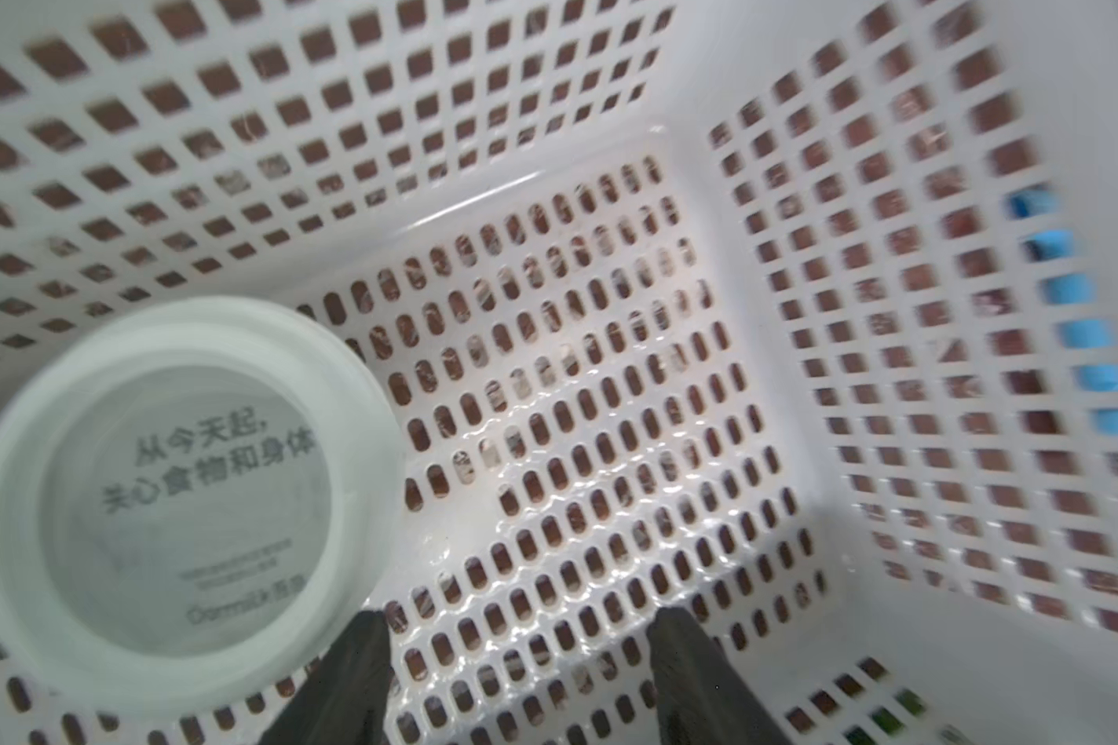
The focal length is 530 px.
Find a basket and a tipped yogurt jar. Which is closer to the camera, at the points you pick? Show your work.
Basket: at (729, 26), depth: about 15.9 cm
Tipped yogurt jar: at (184, 508), depth: about 9.7 cm
Compare the depths: 9.7 < 15.9
Closer to the camera: tipped yogurt jar
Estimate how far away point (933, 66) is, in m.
0.126
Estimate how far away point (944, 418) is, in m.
0.154
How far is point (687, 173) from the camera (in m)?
0.196
